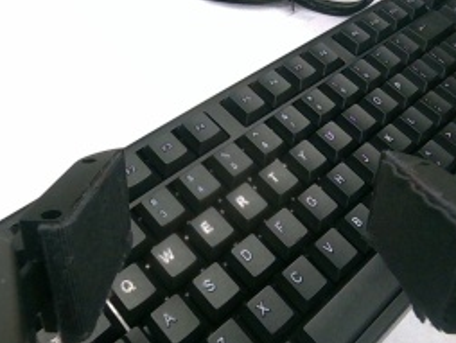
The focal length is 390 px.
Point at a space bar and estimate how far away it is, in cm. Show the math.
Location: (342, 320)
Edges: (334, 297), (364, 328)
Apparent span = sqrt((364 - 334)^2 + (328 - 297)^2) = 43 px
Physical span ≈ 1.5 cm
Distance from the camera = focal length * physical span / apparent span = 390 * 1.5 / 43 = 13.6 cm
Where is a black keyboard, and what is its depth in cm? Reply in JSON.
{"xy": [257, 300], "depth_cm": 14.2}
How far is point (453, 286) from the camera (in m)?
0.08
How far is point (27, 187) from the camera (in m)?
0.18
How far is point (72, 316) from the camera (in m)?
0.08
